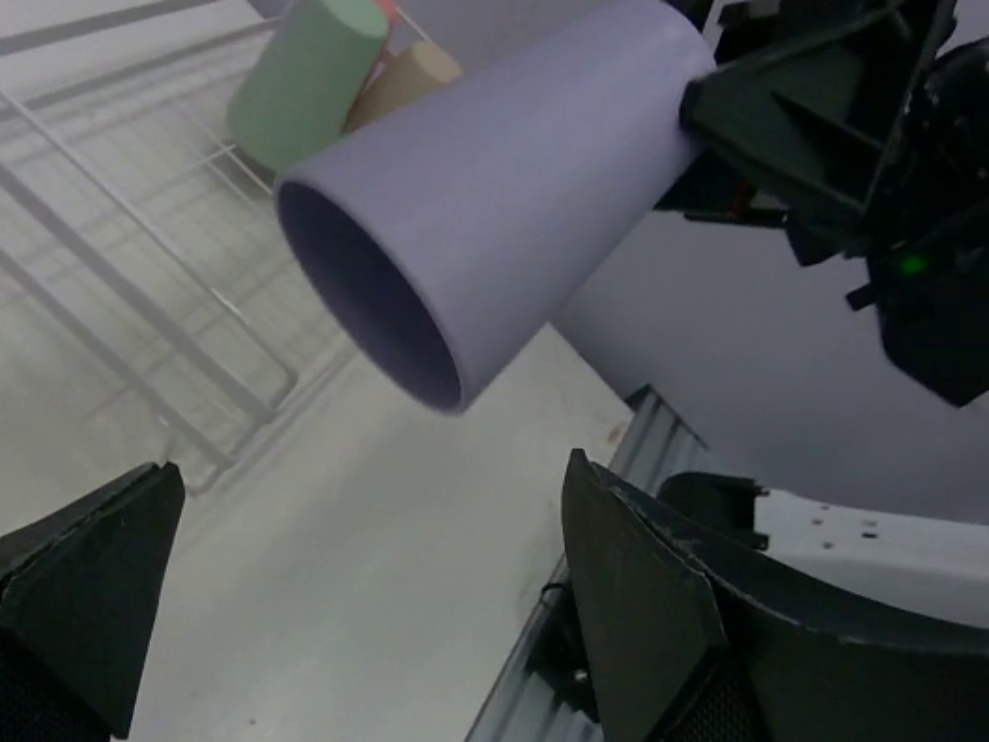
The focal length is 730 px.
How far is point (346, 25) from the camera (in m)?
0.495
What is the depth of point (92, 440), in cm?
43.0
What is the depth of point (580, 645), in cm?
53.2
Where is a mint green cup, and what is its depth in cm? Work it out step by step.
Pixel: (288, 109)
Opposite edges: (265, 47), (351, 103)
Size in the image = √((351 − 265)² + (103 − 47)²) = 103 px
True size ≈ 7.4 cm
Distance from the camera = focal length × true size / size in the image = 730 × 7.4 / 103 = 52.4 cm
